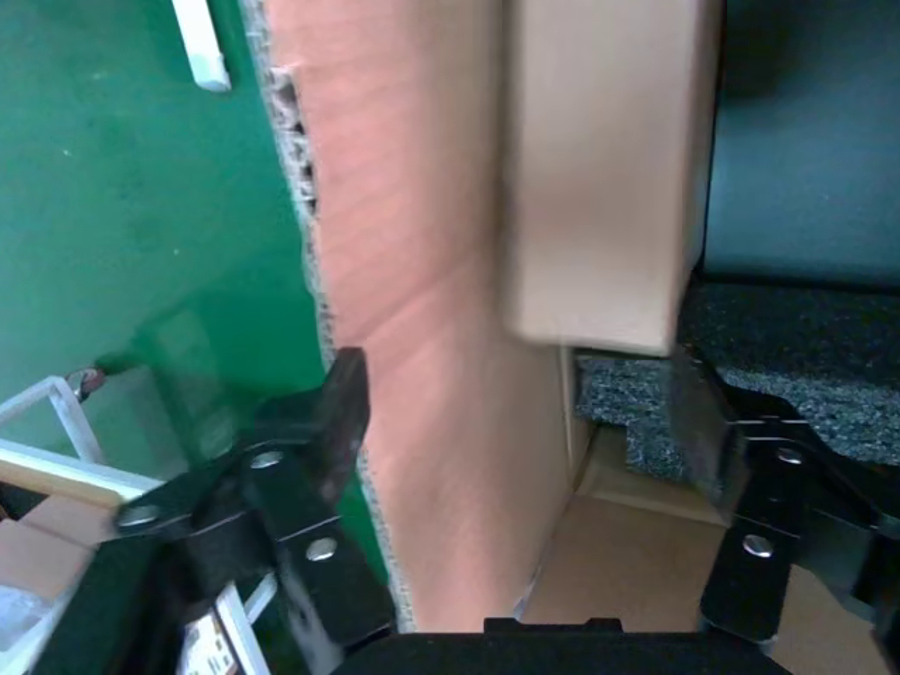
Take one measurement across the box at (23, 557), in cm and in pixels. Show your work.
Real span ≈ 10.2 cm
Edge pixels: (12, 587), (34, 529)
Span in the image = √((34 − 12)² + (587 − 529)²) = 62 px
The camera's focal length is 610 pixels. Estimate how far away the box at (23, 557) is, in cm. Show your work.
Depth = focal length × real span ÷ span in the image = 610 × 10.2 ÷ 62 = 100.4 cm
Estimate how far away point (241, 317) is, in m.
1.24
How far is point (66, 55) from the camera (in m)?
0.99
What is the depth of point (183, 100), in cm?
96.3
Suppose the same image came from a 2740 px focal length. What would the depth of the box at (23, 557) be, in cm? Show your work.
Depth = focal length × real span ÷ span in the image = 2740 × 10.2 ÷ 62 = 450.8 cm
